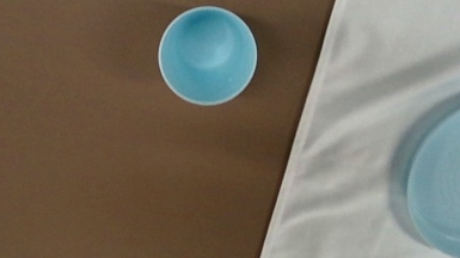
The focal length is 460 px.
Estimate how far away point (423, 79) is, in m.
0.443
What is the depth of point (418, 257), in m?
0.506
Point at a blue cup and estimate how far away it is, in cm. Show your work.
Position in the image: (207, 50)
Edges: (158, 55), (256, 55)
Size in pixels = 256 - 158 = 98 px
True size ≈ 8.1 cm
Distance from the camera = focal length · true size / size in pixels = 460 · 8.1 / 98 = 38.0 cm
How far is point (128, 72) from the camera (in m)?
0.450
